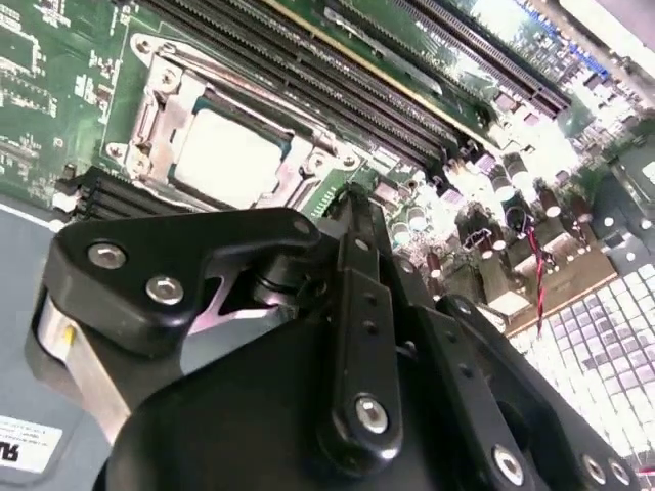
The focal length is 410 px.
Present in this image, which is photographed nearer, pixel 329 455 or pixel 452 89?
pixel 329 455

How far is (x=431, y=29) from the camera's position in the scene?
0.441ft

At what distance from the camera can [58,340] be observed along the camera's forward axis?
0.253 feet

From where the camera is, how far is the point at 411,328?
0.099 meters

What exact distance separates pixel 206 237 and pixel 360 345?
1.67 inches

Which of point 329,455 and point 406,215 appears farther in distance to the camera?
point 406,215

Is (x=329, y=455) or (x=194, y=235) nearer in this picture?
(x=329, y=455)

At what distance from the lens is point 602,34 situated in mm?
79

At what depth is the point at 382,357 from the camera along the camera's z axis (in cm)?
7.8

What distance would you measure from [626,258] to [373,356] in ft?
0.502

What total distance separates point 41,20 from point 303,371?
0.553 feet

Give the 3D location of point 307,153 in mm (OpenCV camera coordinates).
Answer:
(-8, -39, 177)

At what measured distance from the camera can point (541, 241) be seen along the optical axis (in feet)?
0.643

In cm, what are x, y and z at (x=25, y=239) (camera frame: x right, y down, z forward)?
(-15.8, -0.1, 21.0)

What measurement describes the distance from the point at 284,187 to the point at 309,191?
1.2 centimetres

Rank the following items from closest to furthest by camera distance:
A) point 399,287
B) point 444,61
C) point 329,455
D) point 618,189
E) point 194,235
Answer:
1. point 329,455
2. point 194,235
3. point 399,287
4. point 444,61
5. point 618,189

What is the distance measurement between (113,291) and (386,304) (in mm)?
58

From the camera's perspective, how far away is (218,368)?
0.226 feet

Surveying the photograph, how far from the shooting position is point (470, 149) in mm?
160

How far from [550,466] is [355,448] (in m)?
0.049

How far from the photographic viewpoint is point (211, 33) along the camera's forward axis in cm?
14.6

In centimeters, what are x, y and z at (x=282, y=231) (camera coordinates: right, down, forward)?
(-1.2, -0.3, 10.9)

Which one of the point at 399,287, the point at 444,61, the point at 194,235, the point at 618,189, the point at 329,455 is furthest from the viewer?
the point at 618,189
